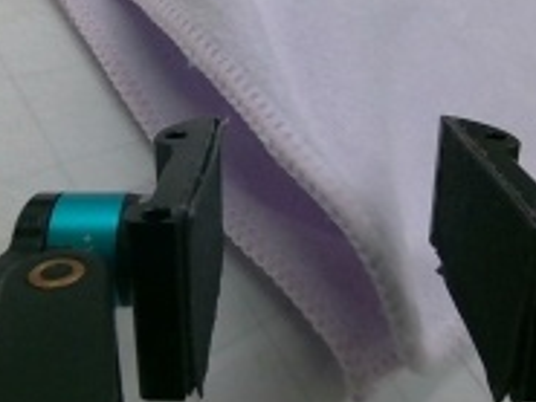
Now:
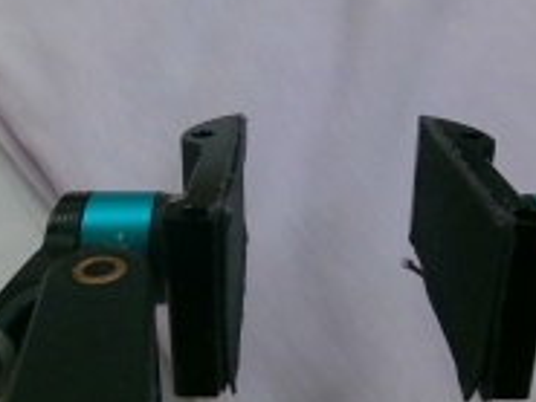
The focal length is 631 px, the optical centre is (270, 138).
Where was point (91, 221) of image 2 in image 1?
on the gripper
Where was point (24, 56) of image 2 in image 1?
out of view
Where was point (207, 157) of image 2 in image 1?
on the gripper
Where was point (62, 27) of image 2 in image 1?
out of view
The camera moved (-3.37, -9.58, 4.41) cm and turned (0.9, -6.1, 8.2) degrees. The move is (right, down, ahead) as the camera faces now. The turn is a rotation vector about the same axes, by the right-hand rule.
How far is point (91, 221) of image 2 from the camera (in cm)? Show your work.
In image 1: it moves with the camera, so can't triangulate
Depth by eye ~ 8.0 cm
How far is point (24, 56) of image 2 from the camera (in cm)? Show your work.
In image 1: out of view, so can't triangulate
Depth by eye ~ 18.3 cm
